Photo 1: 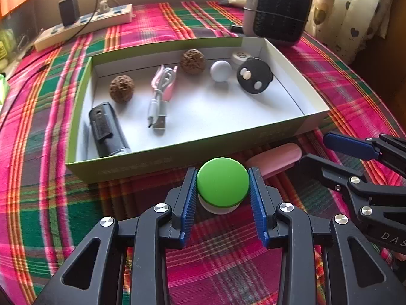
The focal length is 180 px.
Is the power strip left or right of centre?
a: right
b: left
b
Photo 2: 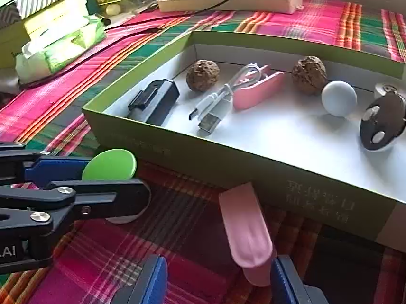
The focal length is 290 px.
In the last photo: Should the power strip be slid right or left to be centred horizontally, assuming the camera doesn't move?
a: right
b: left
b
